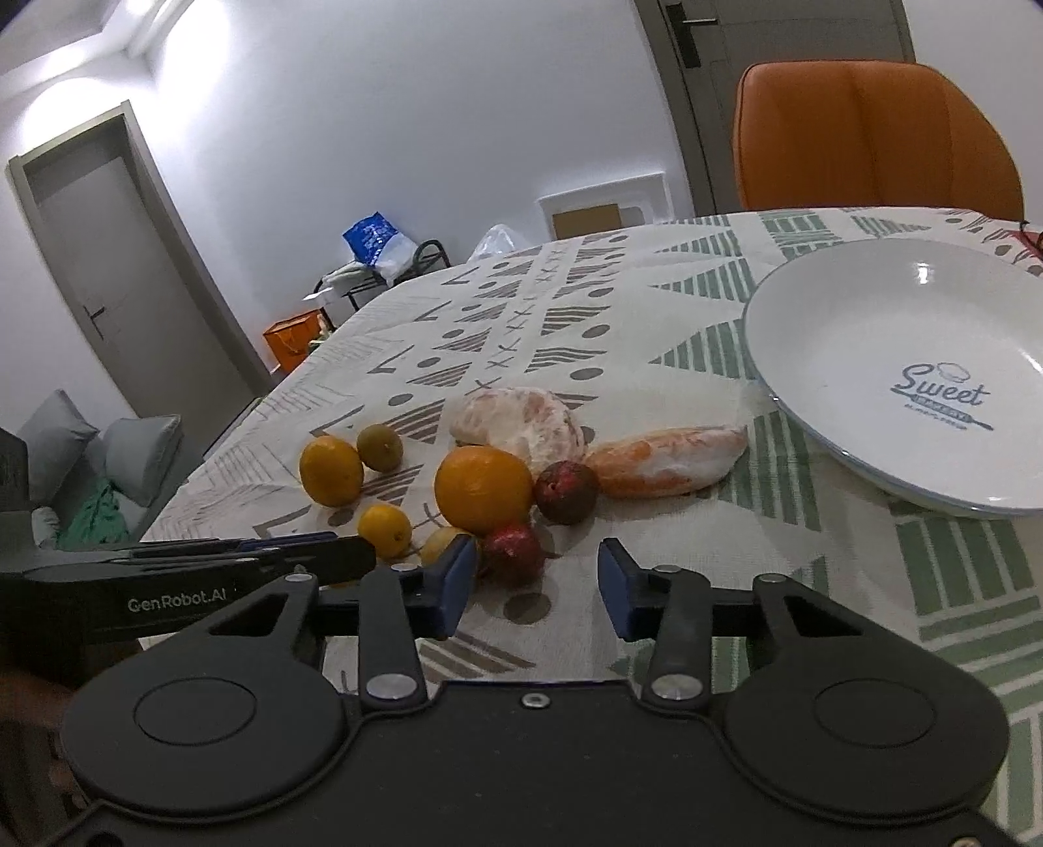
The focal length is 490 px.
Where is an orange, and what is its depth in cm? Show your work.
Location: (483, 487)
Edges: (433, 488), (532, 492)
Size in the image = √((532 − 433)² + (492 − 488)²) = 99 px
Physical size ≈ 4.1 cm
Depth = focal length × physical size / size in the image = 490 × 4.1 / 99 = 20.3 cm
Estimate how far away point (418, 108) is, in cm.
148.0
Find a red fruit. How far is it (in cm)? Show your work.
Location: (512, 554)
Edges: (498, 528), (526, 583)
Size in the image = √((526 − 498)² + (583 − 528)²) = 62 px
Physical size ≈ 2.3 cm
Depth = focal length × physical size / size in the image = 490 × 2.3 / 62 = 18.2 cm
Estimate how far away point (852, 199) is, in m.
0.516
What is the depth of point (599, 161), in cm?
146.4
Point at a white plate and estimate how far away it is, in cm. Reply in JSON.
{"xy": [903, 351], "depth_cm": 19.4}
